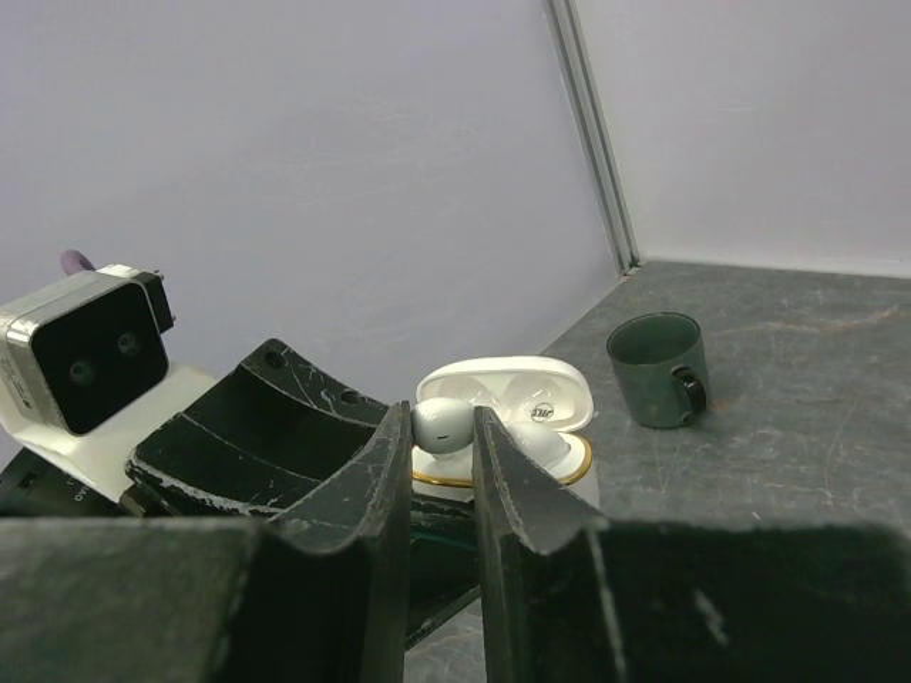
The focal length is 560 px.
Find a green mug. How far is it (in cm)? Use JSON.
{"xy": [665, 401], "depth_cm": 53.0}
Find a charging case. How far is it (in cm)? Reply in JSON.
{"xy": [538, 390], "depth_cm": 15.7}
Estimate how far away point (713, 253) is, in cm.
81.4
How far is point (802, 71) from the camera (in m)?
0.603
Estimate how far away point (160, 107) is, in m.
0.517
